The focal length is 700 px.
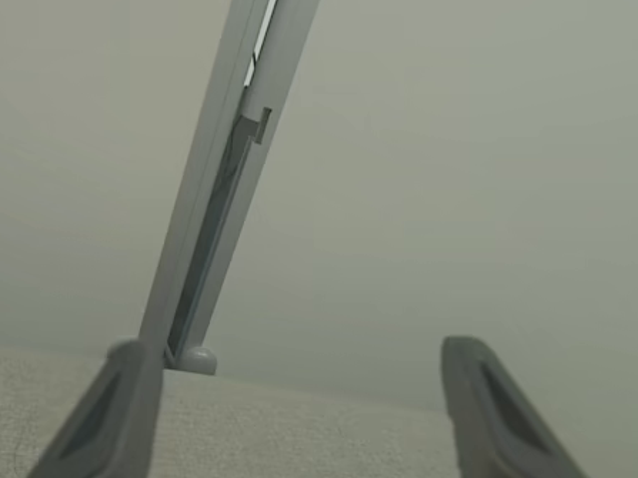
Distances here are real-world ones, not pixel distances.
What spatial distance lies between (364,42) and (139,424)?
620 mm

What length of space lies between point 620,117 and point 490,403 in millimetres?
749

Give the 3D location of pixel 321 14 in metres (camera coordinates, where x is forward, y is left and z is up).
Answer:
(0.652, -0.002, 0.200)

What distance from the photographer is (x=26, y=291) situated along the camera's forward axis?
657mm

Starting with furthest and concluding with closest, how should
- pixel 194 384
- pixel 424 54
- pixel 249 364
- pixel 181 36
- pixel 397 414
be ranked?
1. pixel 249 364
2. pixel 424 54
3. pixel 181 36
4. pixel 397 414
5. pixel 194 384

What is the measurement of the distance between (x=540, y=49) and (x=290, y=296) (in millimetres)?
351

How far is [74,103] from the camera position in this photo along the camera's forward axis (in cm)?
61.0

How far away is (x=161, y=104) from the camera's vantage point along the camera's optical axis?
632mm

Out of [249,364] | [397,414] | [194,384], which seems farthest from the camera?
[249,364]

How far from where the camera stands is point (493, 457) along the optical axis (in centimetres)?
7.9

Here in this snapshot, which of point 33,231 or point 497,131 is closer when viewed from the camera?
point 33,231

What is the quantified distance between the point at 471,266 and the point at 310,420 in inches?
15.96

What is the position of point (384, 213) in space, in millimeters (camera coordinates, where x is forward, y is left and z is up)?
(734, -67, 26)

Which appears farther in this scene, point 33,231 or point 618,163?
point 618,163

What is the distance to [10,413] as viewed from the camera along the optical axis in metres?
0.330

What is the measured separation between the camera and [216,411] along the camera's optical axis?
0.397m

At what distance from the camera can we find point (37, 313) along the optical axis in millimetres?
667

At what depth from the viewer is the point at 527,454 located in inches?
3.11

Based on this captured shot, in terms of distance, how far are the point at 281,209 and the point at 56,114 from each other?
22.5 centimetres

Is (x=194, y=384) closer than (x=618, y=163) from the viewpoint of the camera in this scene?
Yes

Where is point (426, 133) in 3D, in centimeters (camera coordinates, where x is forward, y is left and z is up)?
(71.6, -10.6, 10.4)

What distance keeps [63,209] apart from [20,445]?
14.50 inches

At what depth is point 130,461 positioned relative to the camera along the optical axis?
0.082 metres
